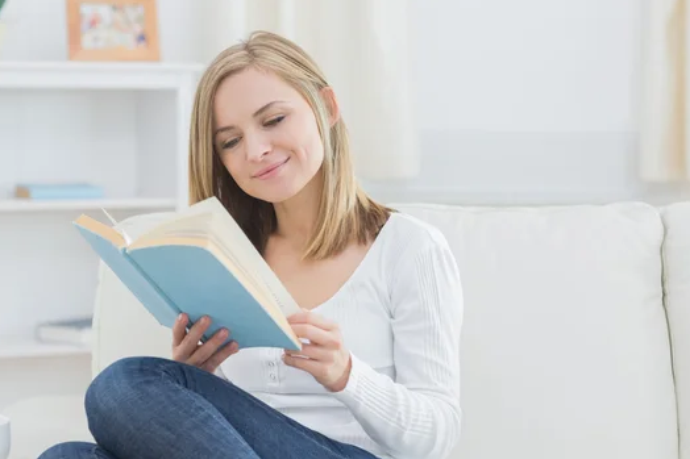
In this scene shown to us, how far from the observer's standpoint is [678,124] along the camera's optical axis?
5315 mm

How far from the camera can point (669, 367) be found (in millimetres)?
3091

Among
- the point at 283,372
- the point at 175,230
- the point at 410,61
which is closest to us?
the point at 175,230

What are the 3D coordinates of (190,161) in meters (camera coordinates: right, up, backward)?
(-0.22, 0.10, -2.92)

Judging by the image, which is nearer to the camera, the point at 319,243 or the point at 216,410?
the point at 216,410

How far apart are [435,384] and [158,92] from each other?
2.65m

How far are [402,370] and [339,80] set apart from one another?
2529 mm

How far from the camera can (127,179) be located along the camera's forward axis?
5.41m

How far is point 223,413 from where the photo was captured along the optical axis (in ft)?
8.18

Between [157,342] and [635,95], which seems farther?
[635,95]

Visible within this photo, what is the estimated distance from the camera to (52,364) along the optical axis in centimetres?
534

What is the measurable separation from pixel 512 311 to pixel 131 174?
8.26ft

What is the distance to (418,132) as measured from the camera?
209 inches

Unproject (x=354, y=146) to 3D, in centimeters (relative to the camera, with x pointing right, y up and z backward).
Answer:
(2, 20, -513)

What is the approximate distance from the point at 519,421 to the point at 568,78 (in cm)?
271

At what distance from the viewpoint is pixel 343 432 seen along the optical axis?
107 inches

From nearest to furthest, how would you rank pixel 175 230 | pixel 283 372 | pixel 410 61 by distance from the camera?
pixel 175 230, pixel 283 372, pixel 410 61

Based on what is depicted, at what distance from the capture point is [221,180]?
303cm

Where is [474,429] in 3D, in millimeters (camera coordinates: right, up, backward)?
(186, -288, -3012)

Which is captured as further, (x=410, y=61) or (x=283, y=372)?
(x=410, y=61)

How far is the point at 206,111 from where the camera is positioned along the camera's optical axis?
2.84m

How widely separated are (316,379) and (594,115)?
3.23 metres

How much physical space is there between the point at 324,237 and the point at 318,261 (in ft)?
0.15
